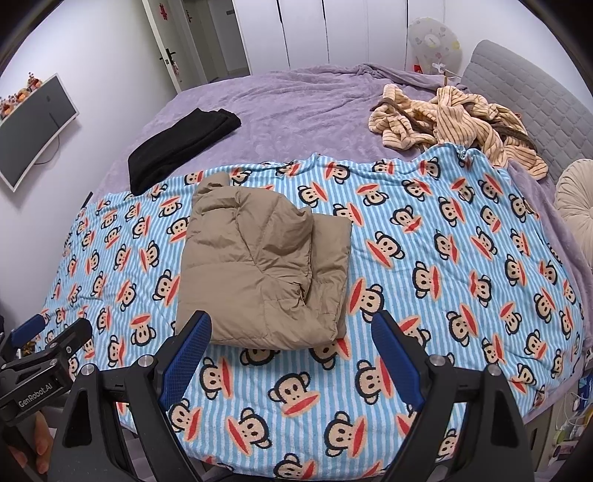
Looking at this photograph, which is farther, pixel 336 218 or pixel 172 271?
pixel 172 271

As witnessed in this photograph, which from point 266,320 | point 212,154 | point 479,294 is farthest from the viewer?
point 212,154

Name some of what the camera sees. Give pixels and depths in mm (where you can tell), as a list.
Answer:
- purple cover (296, 111): 776 mm
- grey headboard (526, 96)
- folded black garment (181, 144): 671 mm
- crumpled striped beige garment (452, 119): 450 mm
- tan puffer jacket (262, 263): 348 mm

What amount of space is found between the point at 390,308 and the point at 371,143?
1.770 feet

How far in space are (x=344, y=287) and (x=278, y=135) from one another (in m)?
0.592

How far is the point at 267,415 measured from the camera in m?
0.306

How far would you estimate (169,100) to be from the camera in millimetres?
1730

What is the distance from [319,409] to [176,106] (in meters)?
1.513

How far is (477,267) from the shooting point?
0.387 meters

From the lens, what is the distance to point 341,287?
340 mm

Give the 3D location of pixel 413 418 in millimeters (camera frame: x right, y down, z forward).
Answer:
(206, 277, 264)

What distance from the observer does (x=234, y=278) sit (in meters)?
0.334

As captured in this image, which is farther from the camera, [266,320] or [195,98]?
[195,98]

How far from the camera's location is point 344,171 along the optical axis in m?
0.586

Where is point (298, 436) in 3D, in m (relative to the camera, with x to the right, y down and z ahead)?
(0.013, 0.289, 0.274)

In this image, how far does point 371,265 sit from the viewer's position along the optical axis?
44.7 centimetres

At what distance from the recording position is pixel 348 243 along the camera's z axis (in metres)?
0.374

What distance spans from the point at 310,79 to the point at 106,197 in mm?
1127
